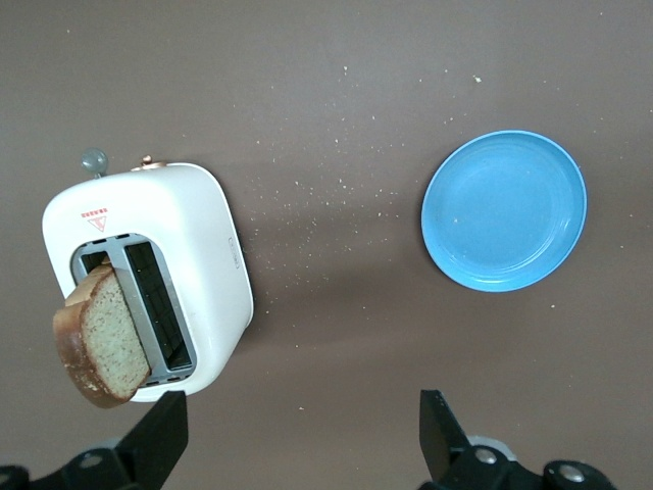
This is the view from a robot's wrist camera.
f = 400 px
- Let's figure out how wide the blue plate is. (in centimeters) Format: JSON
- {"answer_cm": 19.7}
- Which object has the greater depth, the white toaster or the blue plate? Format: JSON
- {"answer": "blue plate"}
